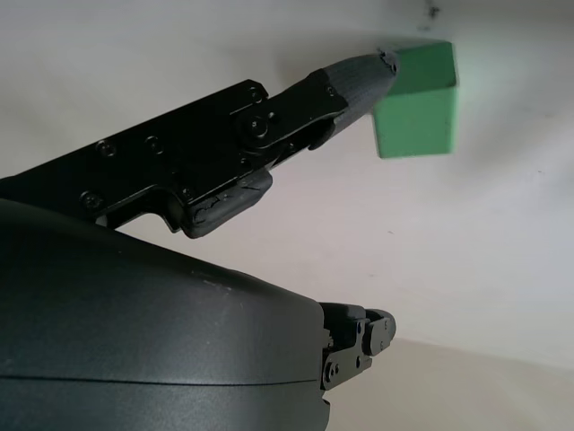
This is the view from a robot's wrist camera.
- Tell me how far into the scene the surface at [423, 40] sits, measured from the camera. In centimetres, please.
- Roughly 21.4 centimetres.
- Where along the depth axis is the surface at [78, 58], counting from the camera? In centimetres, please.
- Roughly 28.5 centimetres.
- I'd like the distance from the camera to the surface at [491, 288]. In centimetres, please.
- Roughly 41.8 centimetres.
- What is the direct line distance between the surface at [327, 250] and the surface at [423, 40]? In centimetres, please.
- Roughly 26.5 centimetres.
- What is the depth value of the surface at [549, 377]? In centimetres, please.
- Roughly 57.5 centimetres.
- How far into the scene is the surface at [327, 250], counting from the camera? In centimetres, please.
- Roughly 43.0 centimetres.
